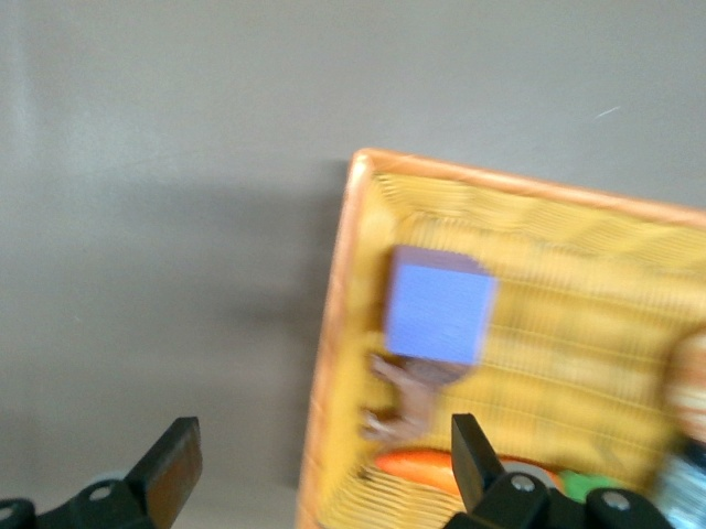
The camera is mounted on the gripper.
the cube @ (x=440, y=303) sideways distance from gripper:
right 0.065 metres
fingers to the cube @ (x=440, y=303) forward along the gripper's pointing direction:
0.106 metres
up-down alignment to the cube @ (x=440, y=303), tool frame:
up 0.024 metres
